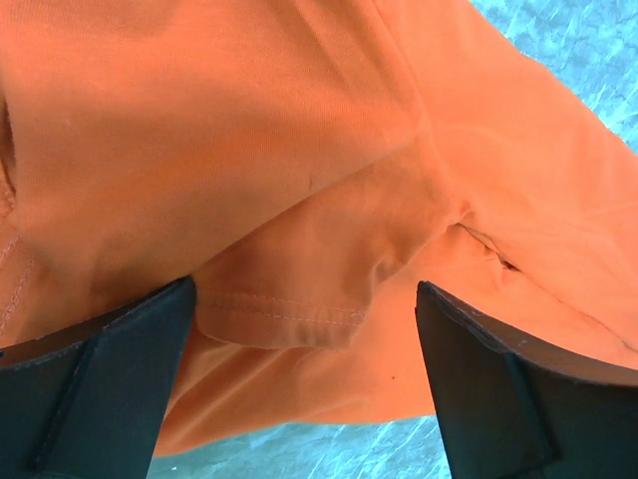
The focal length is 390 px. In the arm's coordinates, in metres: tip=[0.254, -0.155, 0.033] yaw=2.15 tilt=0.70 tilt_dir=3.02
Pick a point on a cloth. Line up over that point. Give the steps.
Cloth: pixel (315, 157)
Going straight down, the gripper lands at: (295, 281)
Offset right in the image ≈ 0.007 m
Offset up in the image ≈ 0.049 m
Image right, in the arm's axes = (cos(yaw), sin(yaw)) = (cos(2.15), sin(2.15)) = (-0.547, 0.837)
Image up, in the arm's axes = (-sin(yaw), cos(yaw)) = (-0.837, -0.547)
Move = offset right × image right + offset up × image up = 0.007 × (-0.547, 0.837) + 0.049 × (-0.837, -0.547) = (-0.045, -0.021) m
Target = tip + move = (0.254, -0.155) + (-0.045, -0.021) = (0.209, -0.176) m
Distance to move = √((-0.045)² + (-0.021)²) = 0.050 m
Lined up already (within 0.02 m)? 0.050 ≥ 0.02, so no
